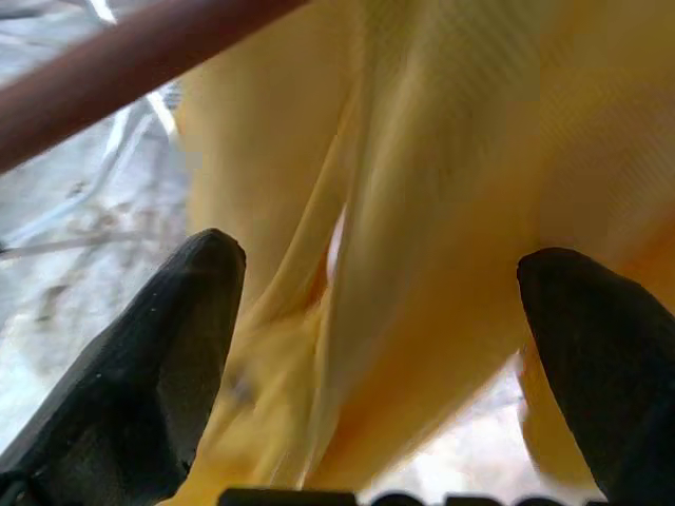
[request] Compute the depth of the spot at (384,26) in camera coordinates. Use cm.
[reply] Roughly 6.3 centimeters.
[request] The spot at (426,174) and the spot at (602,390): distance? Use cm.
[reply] Roughly 4.7 centimeters.
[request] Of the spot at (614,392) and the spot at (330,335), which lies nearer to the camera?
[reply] The spot at (614,392).
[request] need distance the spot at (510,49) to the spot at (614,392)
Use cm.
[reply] Roughly 5.6 centimeters.
